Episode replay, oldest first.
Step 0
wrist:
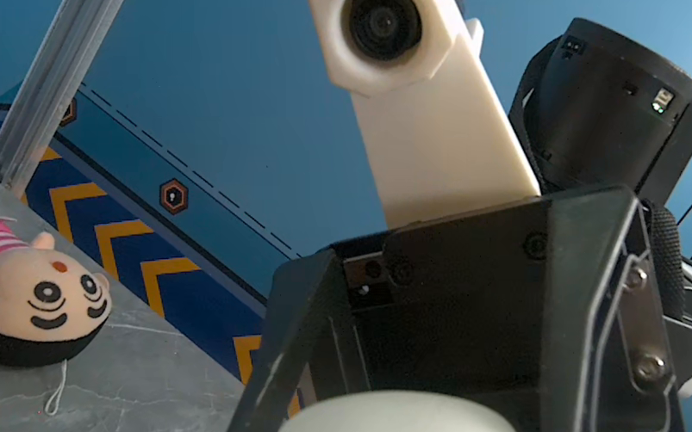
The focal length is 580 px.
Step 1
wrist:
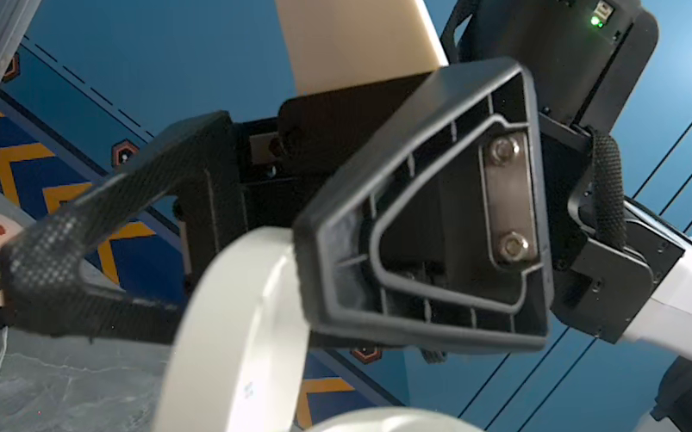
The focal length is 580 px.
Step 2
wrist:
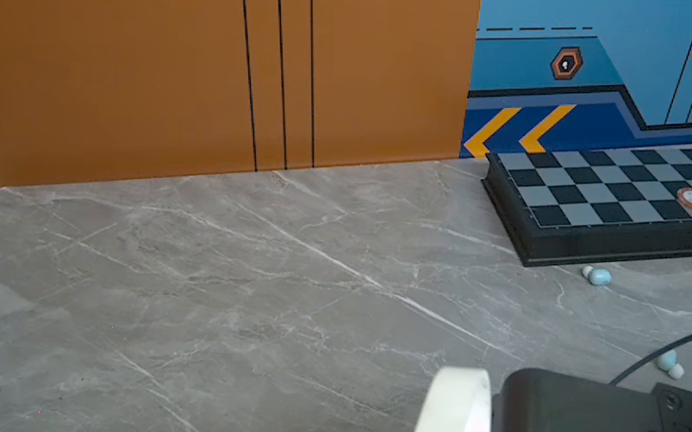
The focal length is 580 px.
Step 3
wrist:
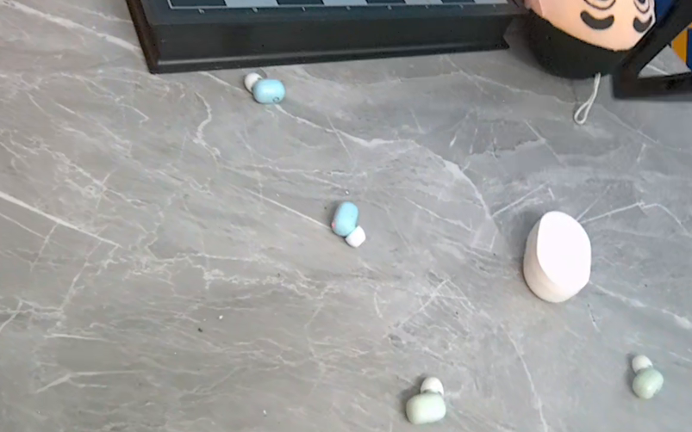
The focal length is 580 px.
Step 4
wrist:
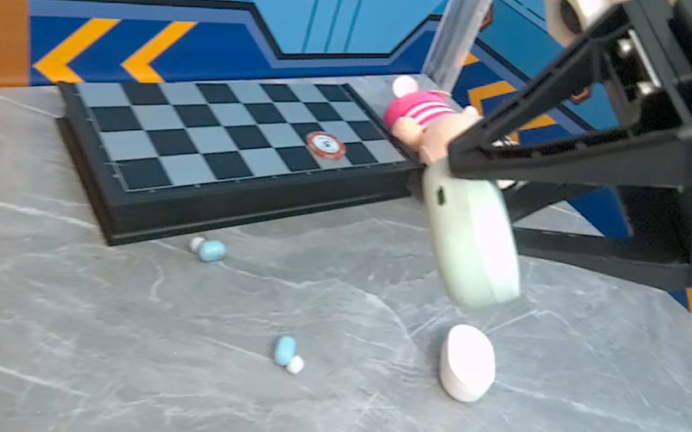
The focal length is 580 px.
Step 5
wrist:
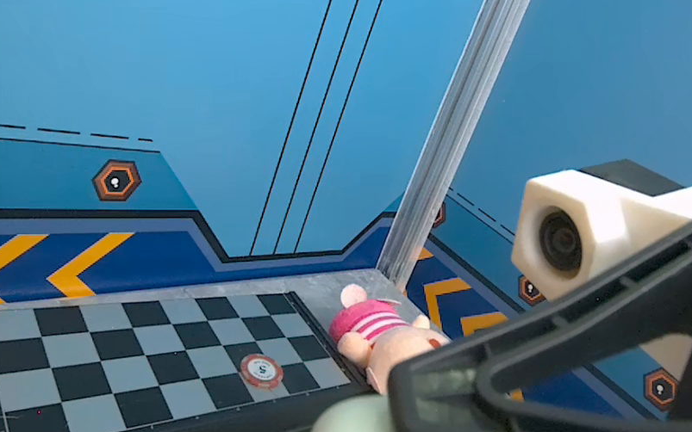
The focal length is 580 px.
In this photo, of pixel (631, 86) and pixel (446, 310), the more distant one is pixel (446, 310).
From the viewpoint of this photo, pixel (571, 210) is 165 mm away.
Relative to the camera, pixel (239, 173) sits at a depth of 692 mm.
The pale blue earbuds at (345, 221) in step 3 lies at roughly 354 mm from the camera.
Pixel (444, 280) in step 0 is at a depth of 169 mm.
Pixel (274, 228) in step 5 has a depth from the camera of 772 mm.
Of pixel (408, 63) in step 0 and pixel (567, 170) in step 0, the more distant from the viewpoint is pixel (567, 170) in step 0.
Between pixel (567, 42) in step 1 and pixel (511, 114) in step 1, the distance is 89 mm.
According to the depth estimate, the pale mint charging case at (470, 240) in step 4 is 193 mm from the camera.
